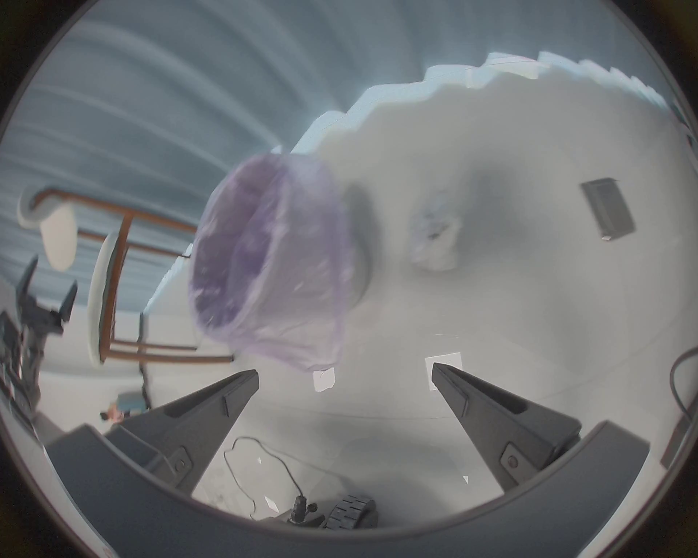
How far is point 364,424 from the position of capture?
0.31 meters

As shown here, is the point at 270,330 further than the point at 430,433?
No

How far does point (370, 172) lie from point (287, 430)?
0.67m

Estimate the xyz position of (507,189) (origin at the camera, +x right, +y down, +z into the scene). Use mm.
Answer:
(275, -155, 245)

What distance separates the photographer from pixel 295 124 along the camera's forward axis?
1.518 feet

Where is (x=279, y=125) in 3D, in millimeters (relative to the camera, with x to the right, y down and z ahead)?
(-199, -444, 432)

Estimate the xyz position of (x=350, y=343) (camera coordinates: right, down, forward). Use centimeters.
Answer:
(0.4, 12.4, 35.6)

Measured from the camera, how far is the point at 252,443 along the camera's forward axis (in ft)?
1.49

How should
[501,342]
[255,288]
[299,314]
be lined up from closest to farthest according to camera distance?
[255,288]
[299,314]
[501,342]

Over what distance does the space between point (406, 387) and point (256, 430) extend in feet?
1.70

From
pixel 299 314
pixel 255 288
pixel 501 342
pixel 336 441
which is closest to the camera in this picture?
pixel 255 288

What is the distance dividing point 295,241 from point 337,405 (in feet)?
1.15

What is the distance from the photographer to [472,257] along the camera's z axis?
0.886 ft

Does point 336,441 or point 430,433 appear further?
point 336,441

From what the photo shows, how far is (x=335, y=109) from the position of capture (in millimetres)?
469

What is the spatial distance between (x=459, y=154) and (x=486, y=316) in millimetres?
303

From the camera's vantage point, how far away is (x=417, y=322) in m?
0.30

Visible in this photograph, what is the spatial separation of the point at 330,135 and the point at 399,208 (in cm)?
34.6

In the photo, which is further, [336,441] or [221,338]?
[336,441]

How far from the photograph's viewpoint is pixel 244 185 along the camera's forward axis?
23.3 cm

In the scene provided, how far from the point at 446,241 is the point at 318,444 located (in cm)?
49.8

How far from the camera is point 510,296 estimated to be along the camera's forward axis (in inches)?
9.18

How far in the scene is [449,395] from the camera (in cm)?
7.6
